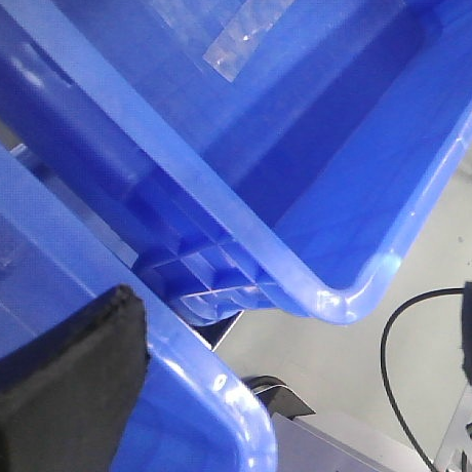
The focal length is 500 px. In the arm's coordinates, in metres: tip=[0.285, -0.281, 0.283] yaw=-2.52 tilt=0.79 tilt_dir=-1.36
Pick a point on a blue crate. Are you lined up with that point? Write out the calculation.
Blue crate: pixel (267, 133)
Spot straight below the gripper: (210, 363)
Offset right in the image ≈ 0.073 m
Offset up in the image ≈ 0.191 m
Image right, in the arm's axes = (cos(yaw), sin(yaw)) = (cos(-2.52), sin(-2.52)) = (-0.813, -0.582)
Image up, in the arm's axes = (-sin(yaw), cos(yaw)) = (0.582, -0.813)
Move = offset right × image right + offset up × image up = 0.073 × (-0.813, -0.582) + 0.191 × (0.582, -0.813) = (0.052, -0.198) m
Goal = tip + move = (0.285, -0.281) + (0.052, -0.198) = (0.337, -0.479) m
Length of the move = √(0.052² + (-0.198)²) = 0.205 m
Lined up (within 0.02 m)? 0.205 ≥ 0.02, so no
